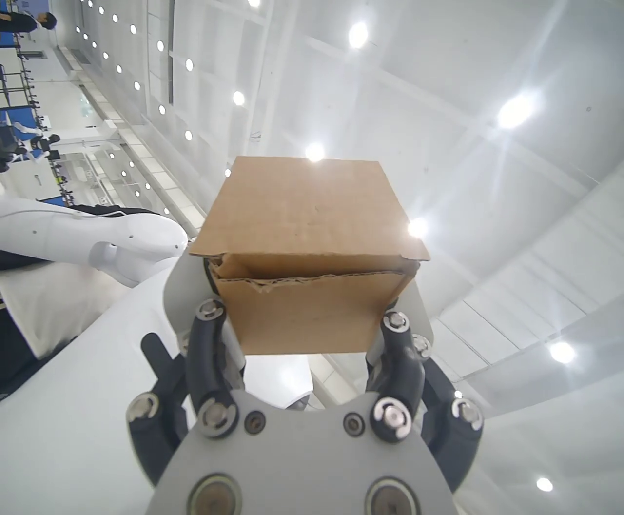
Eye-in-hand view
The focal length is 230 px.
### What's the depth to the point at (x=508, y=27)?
roughly 345 cm

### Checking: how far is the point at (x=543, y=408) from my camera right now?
roughly 273 cm

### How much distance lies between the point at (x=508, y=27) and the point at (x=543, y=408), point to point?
roughly 604 cm

